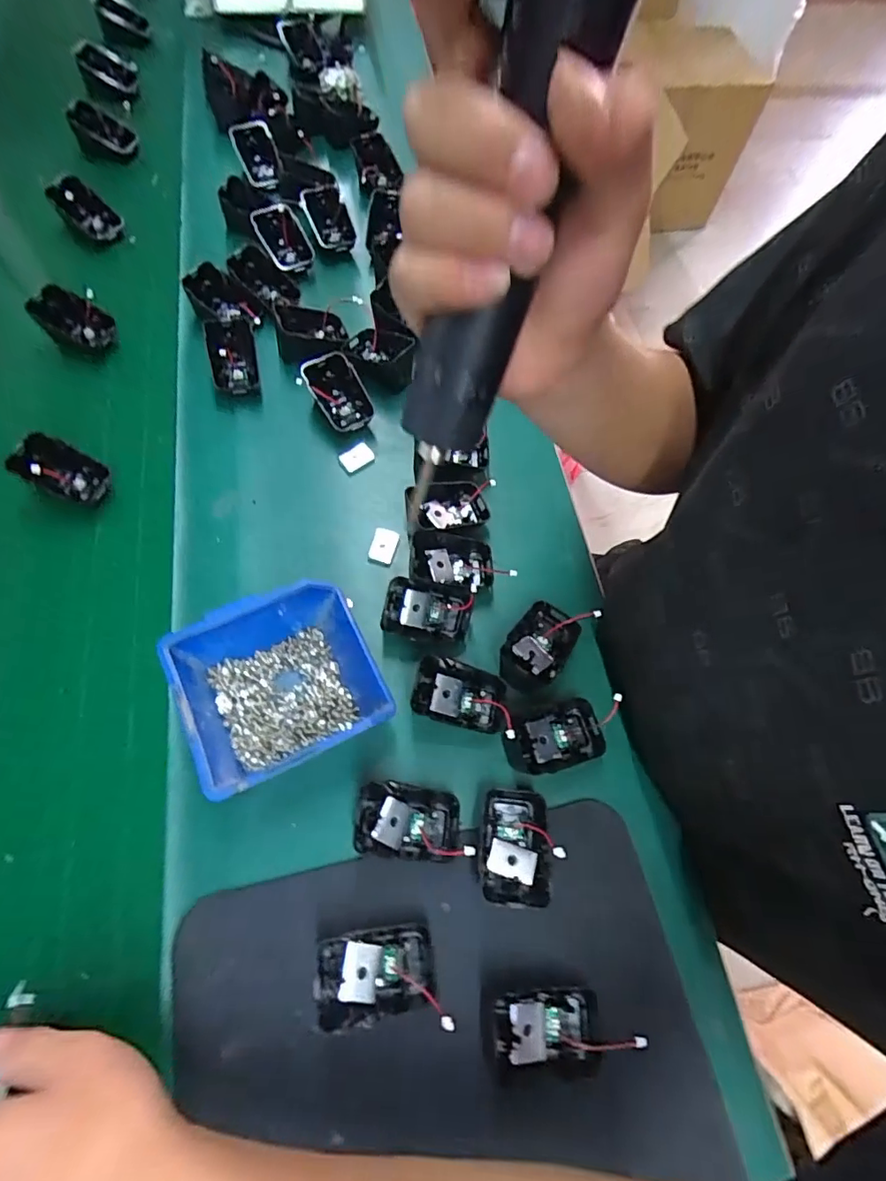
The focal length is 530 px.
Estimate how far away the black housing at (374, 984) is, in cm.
30.9
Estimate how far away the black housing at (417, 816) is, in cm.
35.4
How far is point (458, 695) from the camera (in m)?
0.370
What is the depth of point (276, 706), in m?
0.335
